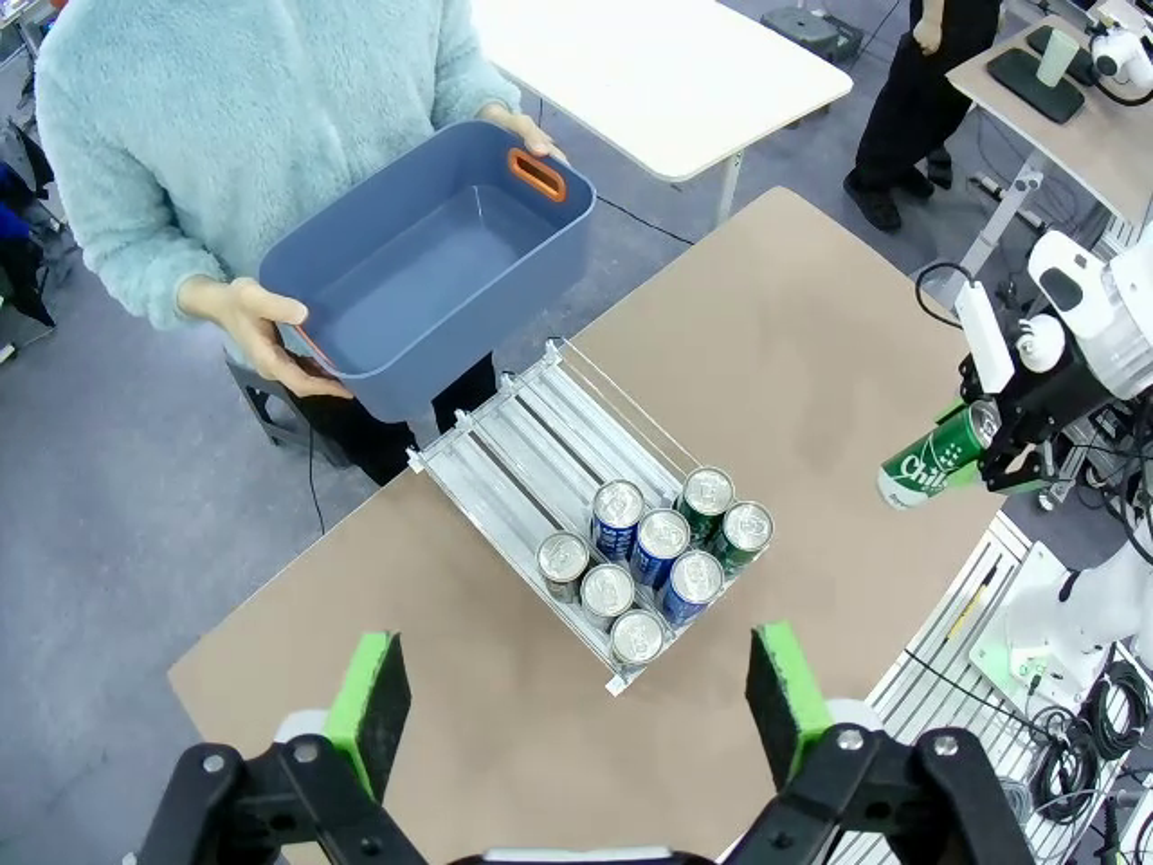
How far is the blue bin from me, looking through this camera? A rough figure will do. 673 mm
Tell me the width of the green can at (707, 496) in the real world. A rough figure will do. 48 mm
Please tell me the depth of the green can at (707, 496) as seen from the camera. A rough figure will do. 633 mm
